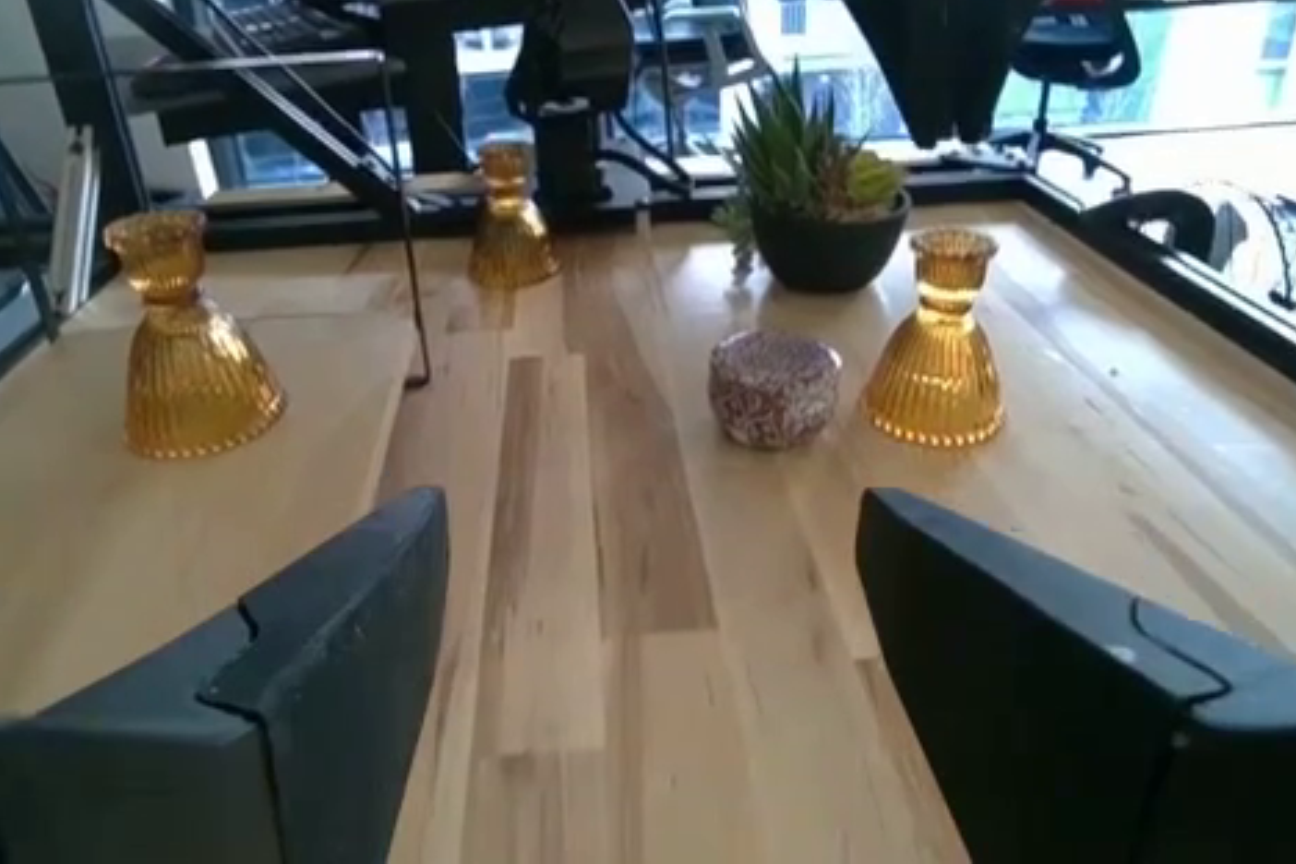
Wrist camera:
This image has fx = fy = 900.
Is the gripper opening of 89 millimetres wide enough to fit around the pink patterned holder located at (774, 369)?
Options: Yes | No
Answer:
Yes
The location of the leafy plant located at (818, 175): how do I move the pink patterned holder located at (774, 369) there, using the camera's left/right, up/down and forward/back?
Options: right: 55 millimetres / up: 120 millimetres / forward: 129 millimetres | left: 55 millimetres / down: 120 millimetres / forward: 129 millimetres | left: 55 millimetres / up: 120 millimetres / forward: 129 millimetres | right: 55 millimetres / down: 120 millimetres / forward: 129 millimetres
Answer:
right: 55 millimetres / up: 120 millimetres / forward: 129 millimetres
